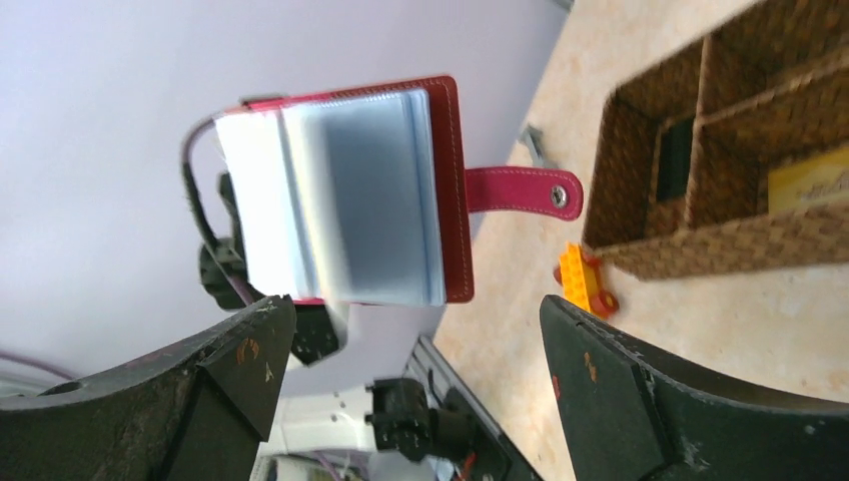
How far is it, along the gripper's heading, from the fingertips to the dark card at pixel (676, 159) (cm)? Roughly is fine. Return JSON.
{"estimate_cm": 27}
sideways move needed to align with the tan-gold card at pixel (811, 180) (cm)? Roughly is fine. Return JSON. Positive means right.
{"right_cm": 29}
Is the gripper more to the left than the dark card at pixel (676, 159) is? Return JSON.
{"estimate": true}
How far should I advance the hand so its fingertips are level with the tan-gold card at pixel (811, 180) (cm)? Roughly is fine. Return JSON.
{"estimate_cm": 16}
